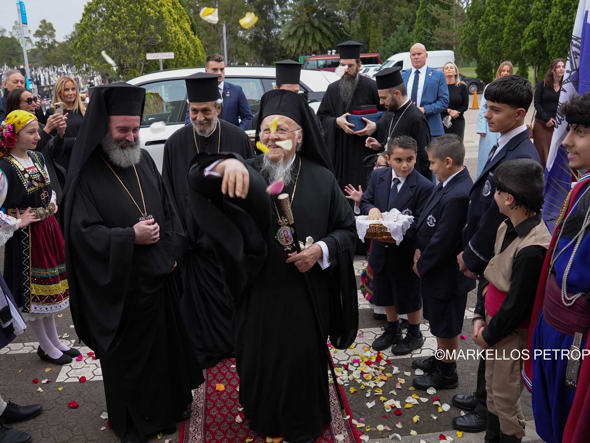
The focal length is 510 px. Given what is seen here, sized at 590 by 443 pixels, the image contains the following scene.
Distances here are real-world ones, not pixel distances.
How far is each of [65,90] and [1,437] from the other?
4.25m

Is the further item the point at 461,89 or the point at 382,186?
the point at 461,89

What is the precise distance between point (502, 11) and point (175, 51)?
48.7 feet

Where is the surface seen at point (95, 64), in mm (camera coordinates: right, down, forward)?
(-6599, -5200, 16933)

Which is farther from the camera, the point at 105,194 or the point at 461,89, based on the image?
the point at 461,89

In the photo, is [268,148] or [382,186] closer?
[268,148]

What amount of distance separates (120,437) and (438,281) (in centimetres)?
241

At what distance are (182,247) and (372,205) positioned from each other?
1.68 metres

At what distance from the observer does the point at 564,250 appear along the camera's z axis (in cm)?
244

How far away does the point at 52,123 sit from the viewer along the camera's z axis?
17.6 feet

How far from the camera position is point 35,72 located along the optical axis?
42356 millimetres

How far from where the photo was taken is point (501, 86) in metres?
3.33

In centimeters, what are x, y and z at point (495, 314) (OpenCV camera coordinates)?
(109, 50, 281)

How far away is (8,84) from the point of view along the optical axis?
22.7 ft

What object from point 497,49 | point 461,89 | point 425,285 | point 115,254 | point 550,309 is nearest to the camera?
point 550,309

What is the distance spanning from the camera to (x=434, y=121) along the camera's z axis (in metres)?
7.64

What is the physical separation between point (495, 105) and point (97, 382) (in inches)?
142

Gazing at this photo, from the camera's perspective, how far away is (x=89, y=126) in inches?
125

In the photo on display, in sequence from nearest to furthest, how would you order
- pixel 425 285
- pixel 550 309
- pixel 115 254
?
pixel 550 309, pixel 115 254, pixel 425 285

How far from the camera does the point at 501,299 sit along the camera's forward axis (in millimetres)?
2860

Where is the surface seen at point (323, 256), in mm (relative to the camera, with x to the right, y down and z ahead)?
(170, 207, 3047)

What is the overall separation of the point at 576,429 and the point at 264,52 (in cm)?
4447

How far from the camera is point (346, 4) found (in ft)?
134
